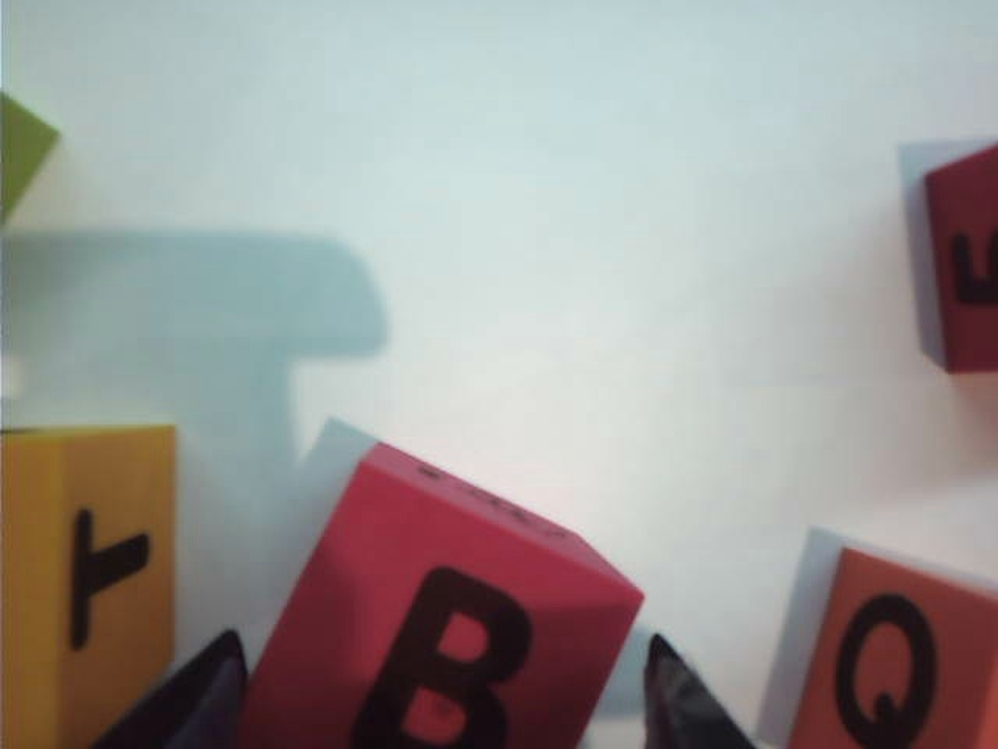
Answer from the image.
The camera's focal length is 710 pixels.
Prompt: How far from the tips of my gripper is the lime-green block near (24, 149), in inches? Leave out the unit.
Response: 5

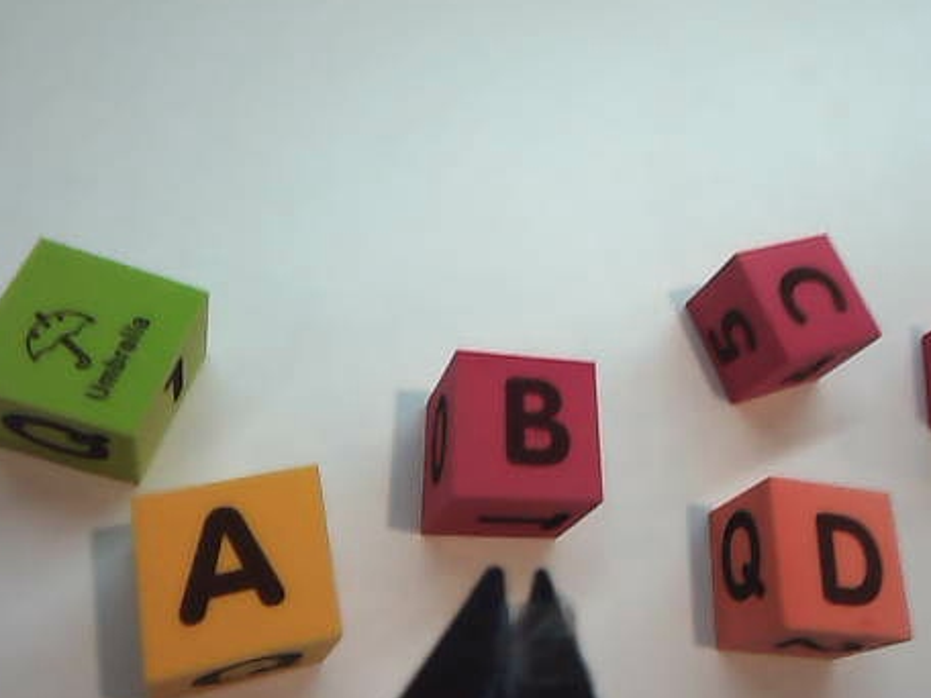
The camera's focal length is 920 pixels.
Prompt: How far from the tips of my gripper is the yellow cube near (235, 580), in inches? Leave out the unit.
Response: 8

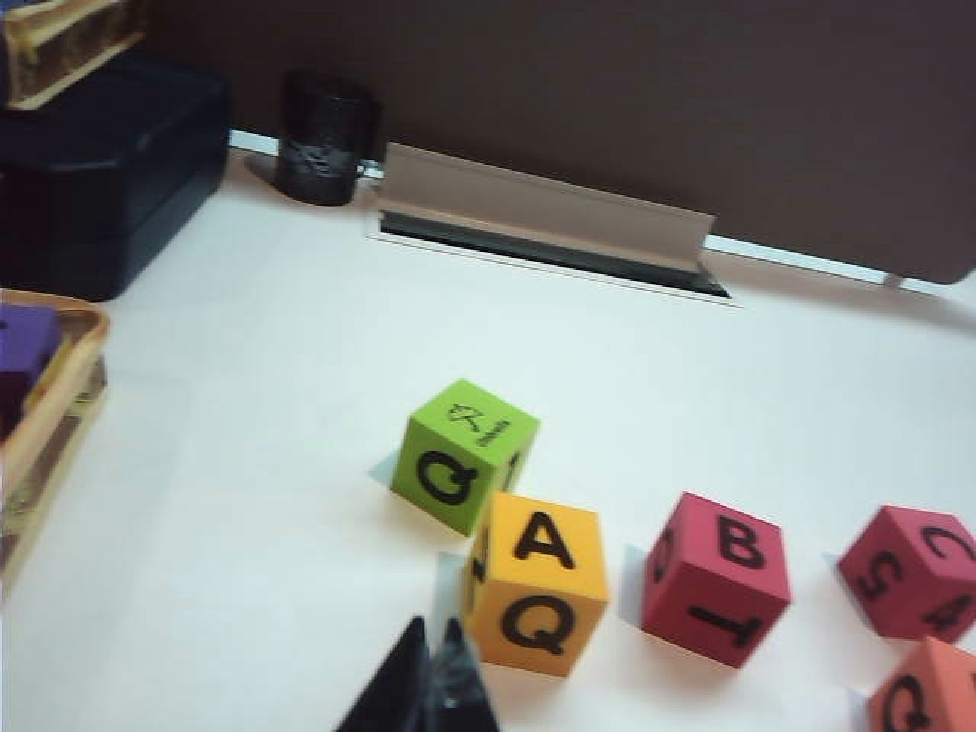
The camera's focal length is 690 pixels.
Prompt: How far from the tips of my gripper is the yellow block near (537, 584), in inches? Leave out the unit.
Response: 7

